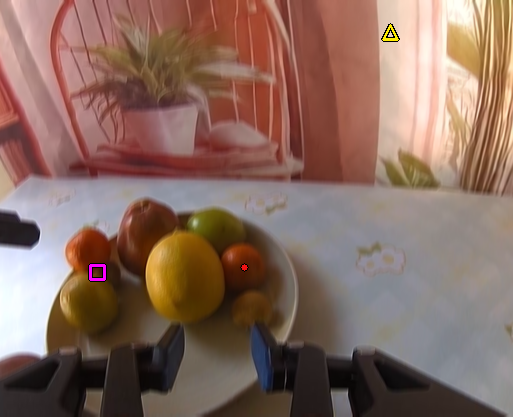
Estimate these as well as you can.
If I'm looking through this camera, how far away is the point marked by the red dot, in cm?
23.0 cm.

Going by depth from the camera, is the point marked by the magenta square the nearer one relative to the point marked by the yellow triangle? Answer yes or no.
Yes.

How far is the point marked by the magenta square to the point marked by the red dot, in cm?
12.6 cm.

